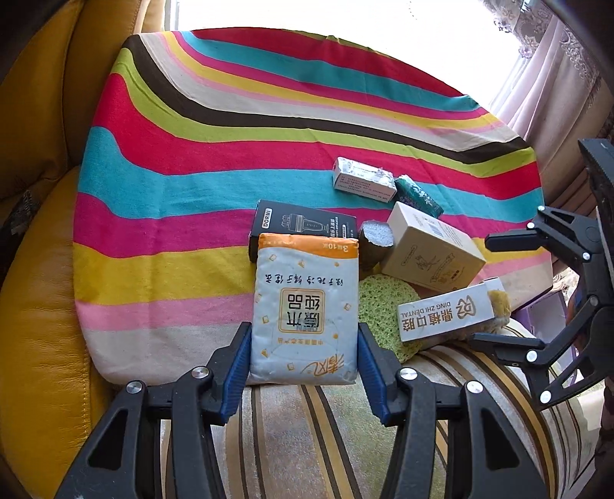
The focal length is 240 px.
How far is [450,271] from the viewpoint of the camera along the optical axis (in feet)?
0.598

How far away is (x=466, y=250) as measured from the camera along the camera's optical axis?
0.567 ft

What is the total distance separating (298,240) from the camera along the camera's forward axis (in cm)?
11.5

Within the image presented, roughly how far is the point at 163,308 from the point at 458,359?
9.67 inches

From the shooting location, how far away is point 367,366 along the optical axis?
88 millimetres

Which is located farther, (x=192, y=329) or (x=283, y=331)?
(x=192, y=329)

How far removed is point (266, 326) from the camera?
10.3 cm

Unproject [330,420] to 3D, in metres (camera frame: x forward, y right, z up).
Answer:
(0.119, 0.017, -0.092)

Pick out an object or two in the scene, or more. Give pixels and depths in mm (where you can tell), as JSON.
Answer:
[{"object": "striped cloth", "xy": [192, 192], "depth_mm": 220}, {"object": "yellow leather seat", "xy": [38, 269]}]

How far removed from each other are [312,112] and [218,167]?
23.2cm

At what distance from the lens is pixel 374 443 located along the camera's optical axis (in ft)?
0.330

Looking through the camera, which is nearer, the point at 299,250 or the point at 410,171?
the point at 299,250

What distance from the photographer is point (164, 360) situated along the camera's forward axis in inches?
5.65

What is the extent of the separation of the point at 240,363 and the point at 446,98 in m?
0.802

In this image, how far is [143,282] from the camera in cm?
16.6

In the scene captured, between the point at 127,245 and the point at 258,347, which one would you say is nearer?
the point at 258,347

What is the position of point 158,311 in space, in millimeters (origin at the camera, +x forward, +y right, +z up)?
(159, -114, -36)

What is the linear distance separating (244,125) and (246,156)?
82mm
